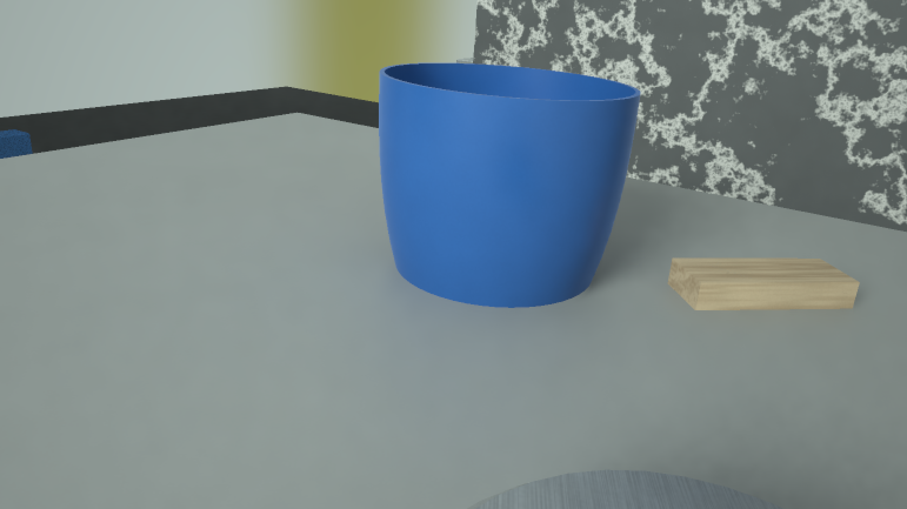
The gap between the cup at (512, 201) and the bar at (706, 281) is 2.8 cm.
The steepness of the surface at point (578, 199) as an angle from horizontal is 85°.
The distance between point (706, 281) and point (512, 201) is 8.5 cm.
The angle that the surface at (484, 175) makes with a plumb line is 3°.
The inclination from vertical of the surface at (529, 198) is 4°.
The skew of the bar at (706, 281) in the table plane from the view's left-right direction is 8°.
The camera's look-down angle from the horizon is 22°.
